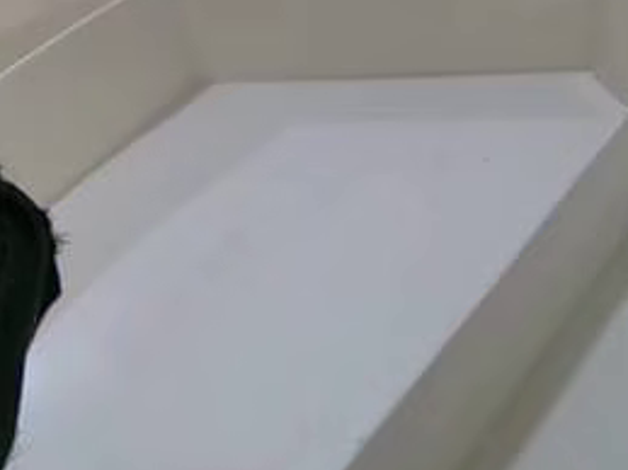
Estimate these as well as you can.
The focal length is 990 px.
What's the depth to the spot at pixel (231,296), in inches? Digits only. 7.8
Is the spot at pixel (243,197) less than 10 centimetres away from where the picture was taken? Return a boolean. False
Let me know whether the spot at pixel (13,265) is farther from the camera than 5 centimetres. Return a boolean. True
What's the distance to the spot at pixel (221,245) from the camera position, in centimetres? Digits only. 21.0
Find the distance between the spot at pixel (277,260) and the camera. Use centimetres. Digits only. 20.5
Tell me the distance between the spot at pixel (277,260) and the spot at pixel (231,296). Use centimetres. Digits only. 1.3
